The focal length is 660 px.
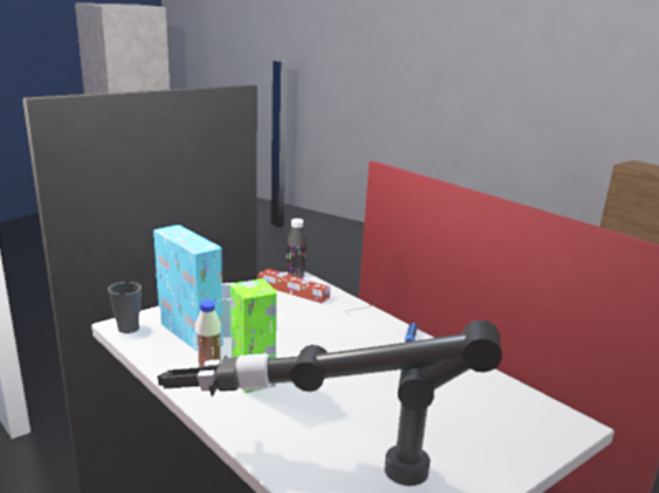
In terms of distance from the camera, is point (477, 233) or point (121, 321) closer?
point (121, 321)

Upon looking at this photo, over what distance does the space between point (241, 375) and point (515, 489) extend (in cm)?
48.1

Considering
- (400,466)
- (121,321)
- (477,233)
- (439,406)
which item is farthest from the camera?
(477,233)

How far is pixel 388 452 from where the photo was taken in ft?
3.49

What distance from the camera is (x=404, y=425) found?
1.02 metres

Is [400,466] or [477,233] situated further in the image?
[477,233]

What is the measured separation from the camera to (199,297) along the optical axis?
1359 mm

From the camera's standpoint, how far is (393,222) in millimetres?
1924

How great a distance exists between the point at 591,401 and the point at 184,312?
0.96 meters

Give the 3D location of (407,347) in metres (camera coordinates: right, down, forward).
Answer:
(0.119, 0.154, 0.997)

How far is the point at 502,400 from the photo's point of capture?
129.2 centimetres

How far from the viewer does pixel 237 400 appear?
124.5 centimetres

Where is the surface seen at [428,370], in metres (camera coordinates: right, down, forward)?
(0.148, 0.187, 0.984)

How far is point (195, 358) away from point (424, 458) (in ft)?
1.84

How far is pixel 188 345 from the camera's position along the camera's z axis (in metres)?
1.43

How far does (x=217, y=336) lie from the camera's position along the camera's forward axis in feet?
4.29

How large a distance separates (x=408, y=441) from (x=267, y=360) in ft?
0.86
